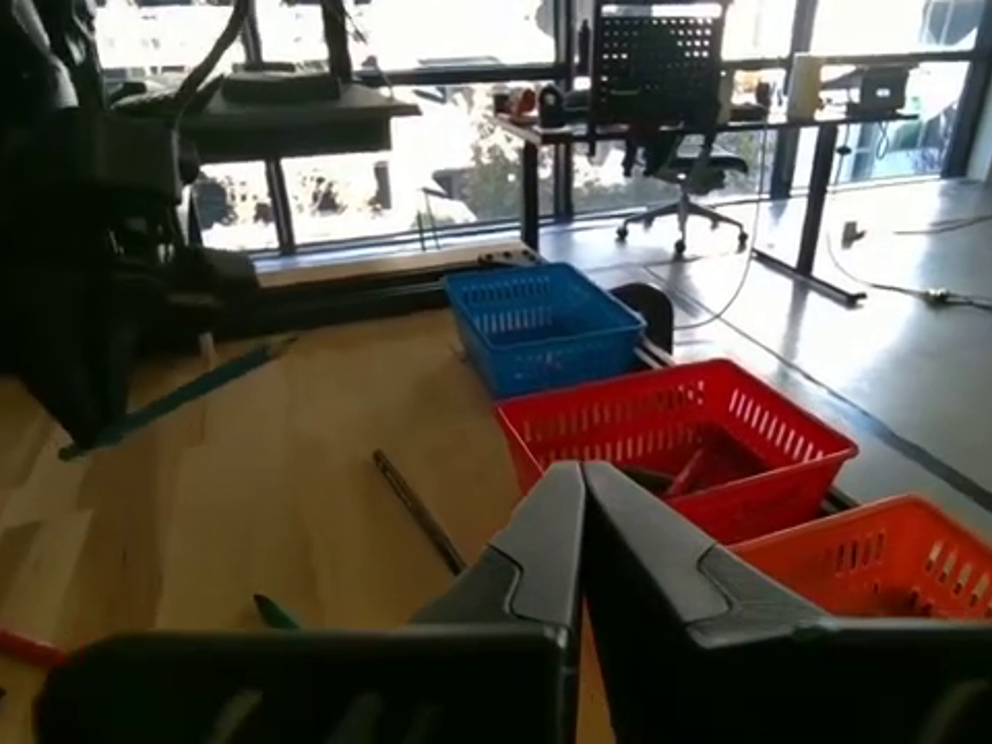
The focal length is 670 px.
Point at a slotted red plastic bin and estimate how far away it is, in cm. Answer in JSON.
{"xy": [641, 420], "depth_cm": 40.0}
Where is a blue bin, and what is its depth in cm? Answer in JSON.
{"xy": [577, 339], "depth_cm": 44.9}
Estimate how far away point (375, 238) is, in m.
3.513
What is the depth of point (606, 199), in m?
3.623
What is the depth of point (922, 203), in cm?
407.1
